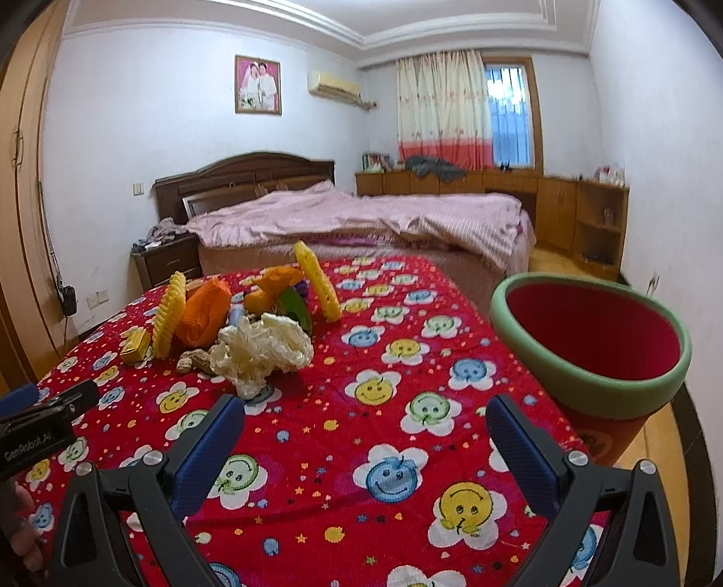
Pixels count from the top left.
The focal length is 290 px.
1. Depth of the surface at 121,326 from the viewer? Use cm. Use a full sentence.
Along the camera's viewing axis, the surface at 121,326 is 33.8 centimetres out.
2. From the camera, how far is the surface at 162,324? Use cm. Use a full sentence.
The surface at 162,324 sits 23.8 centimetres from the camera.
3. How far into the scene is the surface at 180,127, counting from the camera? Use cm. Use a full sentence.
The surface at 180,127 has a depth from the camera of 174.5 centimetres.
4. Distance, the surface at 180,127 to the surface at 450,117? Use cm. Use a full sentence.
distance from the surface at 180,127 to the surface at 450,117 is roughly 295.6 centimetres
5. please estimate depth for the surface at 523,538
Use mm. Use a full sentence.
The distance from the camera to the surface at 523,538 is 79 millimetres.
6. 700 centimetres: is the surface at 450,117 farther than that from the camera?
Nope
